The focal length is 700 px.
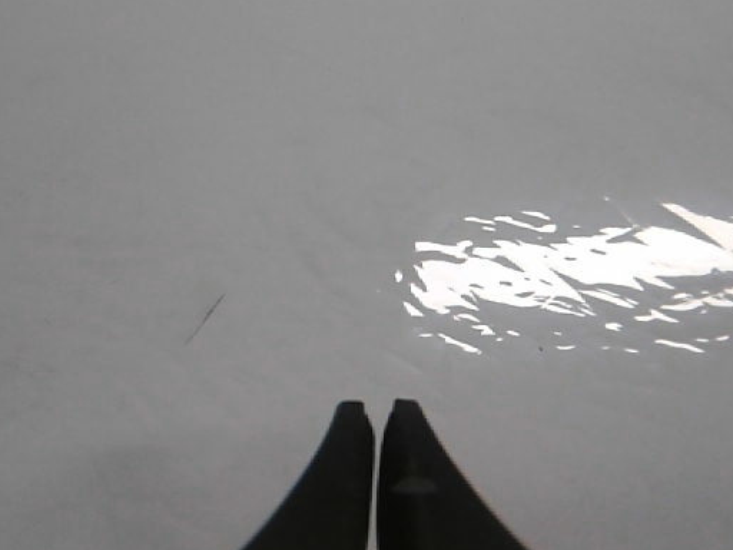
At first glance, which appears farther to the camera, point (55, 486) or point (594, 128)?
point (594, 128)

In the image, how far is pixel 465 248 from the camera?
205 millimetres

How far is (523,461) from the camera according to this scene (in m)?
0.178

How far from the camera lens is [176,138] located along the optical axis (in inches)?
8.81

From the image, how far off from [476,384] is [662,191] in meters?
0.083

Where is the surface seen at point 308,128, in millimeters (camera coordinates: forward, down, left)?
(224, -47, 19)

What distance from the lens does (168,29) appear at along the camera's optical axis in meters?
0.243

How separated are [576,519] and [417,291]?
0.070 m

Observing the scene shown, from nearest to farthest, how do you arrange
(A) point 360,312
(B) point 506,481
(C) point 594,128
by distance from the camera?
(B) point 506,481
(A) point 360,312
(C) point 594,128

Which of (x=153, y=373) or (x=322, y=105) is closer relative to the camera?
(x=153, y=373)

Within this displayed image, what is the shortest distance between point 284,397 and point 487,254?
0.070 metres

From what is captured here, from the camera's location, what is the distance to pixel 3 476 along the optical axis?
18.1cm

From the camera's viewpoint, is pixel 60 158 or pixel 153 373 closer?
pixel 153 373

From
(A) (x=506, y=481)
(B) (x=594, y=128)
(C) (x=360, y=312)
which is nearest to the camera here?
(A) (x=506, y=481)

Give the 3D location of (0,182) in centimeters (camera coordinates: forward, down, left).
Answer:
(21.9, -2.8, 11.2)

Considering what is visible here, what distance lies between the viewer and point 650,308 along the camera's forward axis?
194 mm

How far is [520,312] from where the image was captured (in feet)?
0.640

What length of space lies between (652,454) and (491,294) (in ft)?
0.187

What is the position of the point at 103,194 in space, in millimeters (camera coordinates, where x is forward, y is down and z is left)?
(216, -25, 80)

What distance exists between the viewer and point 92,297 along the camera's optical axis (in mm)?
201

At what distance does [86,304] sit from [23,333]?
18 millimetres

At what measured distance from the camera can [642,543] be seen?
16.8cm

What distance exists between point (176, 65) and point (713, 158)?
0.570ft
